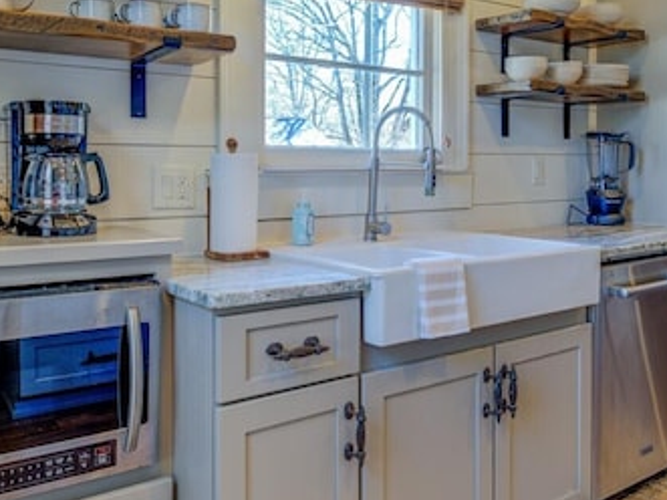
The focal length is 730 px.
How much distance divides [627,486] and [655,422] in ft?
0.82

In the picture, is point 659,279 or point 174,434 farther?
point 659,279

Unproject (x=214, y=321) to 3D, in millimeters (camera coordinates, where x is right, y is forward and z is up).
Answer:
(-248, 1537, -147)

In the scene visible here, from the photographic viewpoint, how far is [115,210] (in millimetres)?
2017

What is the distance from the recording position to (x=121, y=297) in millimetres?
1562

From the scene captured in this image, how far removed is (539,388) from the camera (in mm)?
2184

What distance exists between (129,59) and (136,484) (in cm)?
110

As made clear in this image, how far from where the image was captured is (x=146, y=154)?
6.77 feet

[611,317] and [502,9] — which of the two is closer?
[611,317]

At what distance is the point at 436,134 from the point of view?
9.06 feet

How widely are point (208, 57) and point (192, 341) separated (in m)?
0.84

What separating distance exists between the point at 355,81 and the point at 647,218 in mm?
1537

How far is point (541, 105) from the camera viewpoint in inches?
122

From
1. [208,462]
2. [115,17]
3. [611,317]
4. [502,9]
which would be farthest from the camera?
[502,9]

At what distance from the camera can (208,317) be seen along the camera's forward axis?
1554mm

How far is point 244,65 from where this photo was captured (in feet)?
7.29

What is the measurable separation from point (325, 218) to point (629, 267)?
3.40 ft

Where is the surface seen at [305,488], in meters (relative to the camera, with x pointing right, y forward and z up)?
(-0.06, 1.67, -0.53)

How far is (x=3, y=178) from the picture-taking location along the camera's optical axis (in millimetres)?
1842

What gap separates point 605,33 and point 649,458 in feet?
5.49

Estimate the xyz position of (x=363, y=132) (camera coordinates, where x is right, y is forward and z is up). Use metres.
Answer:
(0.11, 2.63, 0.43)

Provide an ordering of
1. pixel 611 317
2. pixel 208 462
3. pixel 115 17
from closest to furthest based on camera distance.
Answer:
pixel 208 462 → pixel 115 17 → pixel 611 317

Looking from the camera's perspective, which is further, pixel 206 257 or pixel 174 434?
pixel 206 257
